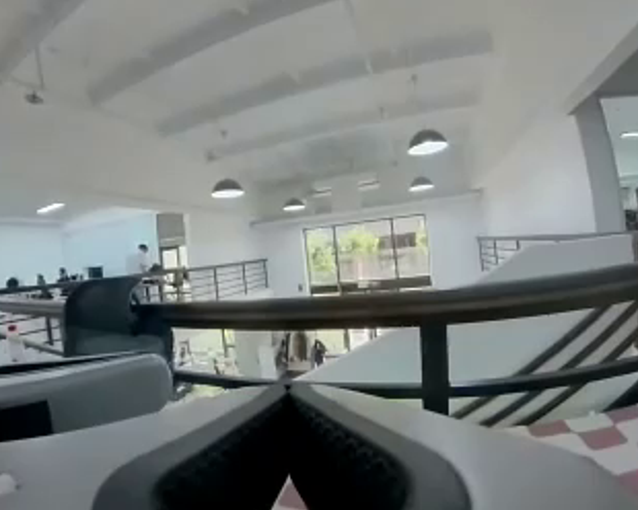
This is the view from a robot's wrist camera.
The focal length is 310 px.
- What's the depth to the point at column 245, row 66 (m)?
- 3.647 metres
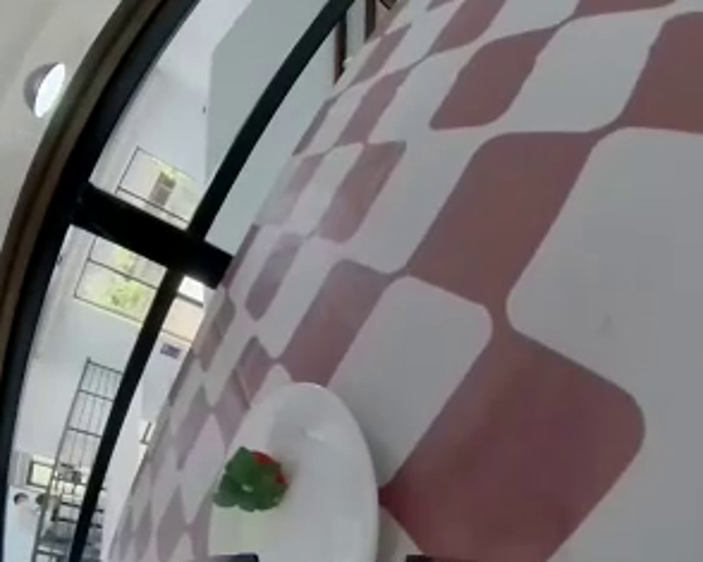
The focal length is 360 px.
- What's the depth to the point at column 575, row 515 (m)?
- 0.078 metres
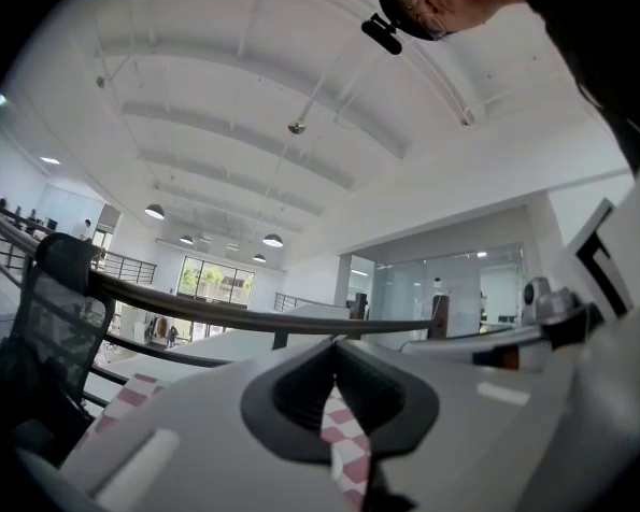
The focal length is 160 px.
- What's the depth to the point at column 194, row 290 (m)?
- 5.010 metres
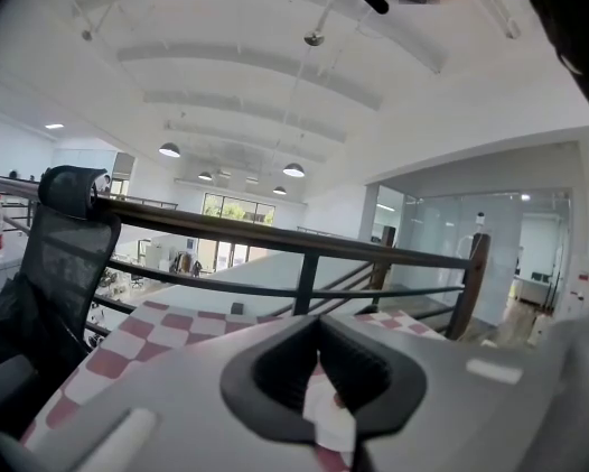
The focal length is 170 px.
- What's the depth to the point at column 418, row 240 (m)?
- 3.653 metres
